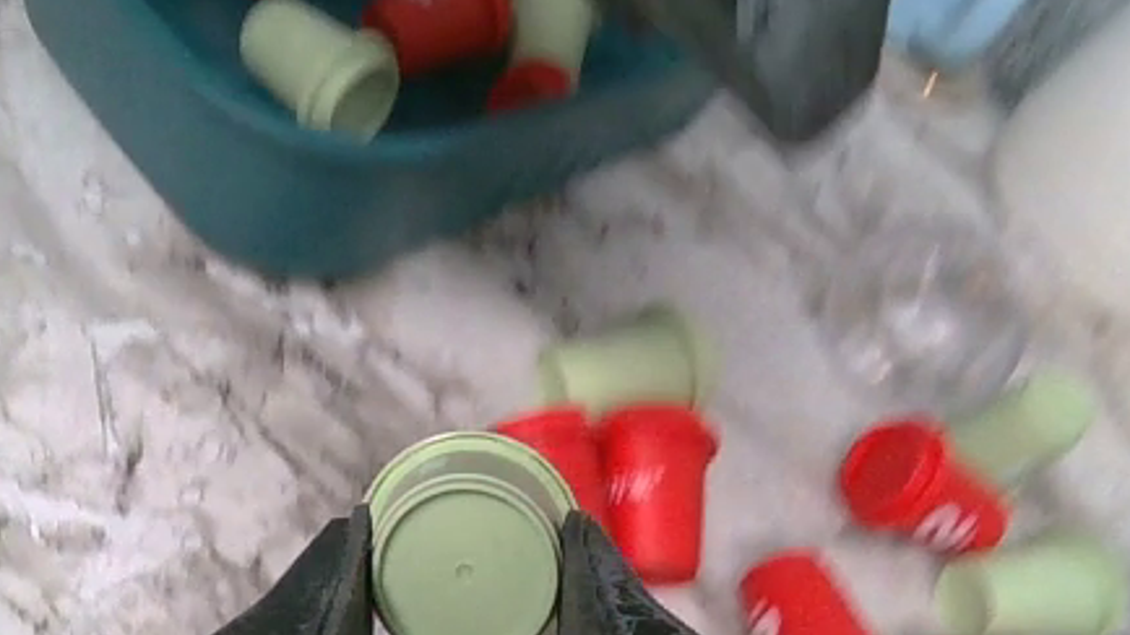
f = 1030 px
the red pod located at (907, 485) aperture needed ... 3 cm
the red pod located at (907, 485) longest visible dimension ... 5 cm
